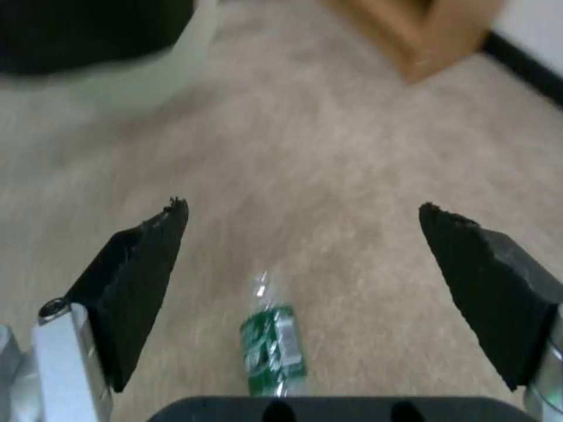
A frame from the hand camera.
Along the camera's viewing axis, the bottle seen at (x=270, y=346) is 26.0 cm out.
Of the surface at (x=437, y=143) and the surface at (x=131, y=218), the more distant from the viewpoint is the surface at (x=437, y=143).
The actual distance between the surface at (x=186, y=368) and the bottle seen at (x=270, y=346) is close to 9.5 cm.
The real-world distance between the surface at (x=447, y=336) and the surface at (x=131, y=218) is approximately 40.8 cm.
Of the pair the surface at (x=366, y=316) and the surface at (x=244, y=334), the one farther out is the surface at (x=366, y=316).
